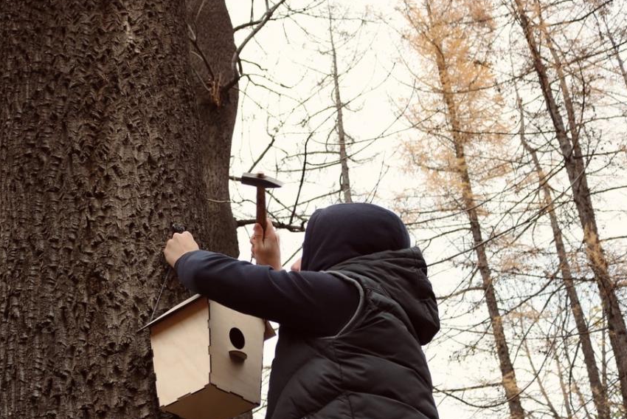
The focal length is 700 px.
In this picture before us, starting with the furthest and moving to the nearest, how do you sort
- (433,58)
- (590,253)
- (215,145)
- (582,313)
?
1. (433,58)
2. (582,313)
3. (590,253)
4. (215,145)

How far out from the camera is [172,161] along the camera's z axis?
1988 mm

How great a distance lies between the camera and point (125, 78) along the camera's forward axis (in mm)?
1993

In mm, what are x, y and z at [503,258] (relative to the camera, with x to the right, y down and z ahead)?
(2698, 699, 10220)

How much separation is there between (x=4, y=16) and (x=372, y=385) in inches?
59.3

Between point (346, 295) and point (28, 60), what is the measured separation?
1.14 metres

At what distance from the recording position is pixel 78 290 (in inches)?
68.9

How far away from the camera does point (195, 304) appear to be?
1.69 m

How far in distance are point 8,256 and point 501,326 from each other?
934cm

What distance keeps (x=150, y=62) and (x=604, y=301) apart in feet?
22.0

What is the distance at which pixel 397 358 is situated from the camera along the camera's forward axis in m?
1.70

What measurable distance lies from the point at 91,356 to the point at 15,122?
0.72 metres

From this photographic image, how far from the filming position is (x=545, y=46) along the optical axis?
7408mm

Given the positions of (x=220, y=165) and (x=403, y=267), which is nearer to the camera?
(x=403, y=267)

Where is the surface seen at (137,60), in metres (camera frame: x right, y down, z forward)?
(-0.51, -0.44, 2.03)

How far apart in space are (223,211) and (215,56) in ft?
3.74

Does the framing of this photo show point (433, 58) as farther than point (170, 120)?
Yes

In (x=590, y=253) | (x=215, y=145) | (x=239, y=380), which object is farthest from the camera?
(x=590, y=253)

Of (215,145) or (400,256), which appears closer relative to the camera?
(400,256)

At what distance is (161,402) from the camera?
165cm

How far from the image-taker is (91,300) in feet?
5.71

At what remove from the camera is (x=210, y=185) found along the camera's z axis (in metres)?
4.30

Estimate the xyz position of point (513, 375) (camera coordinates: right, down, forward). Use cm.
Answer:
(289, 240, 1036)
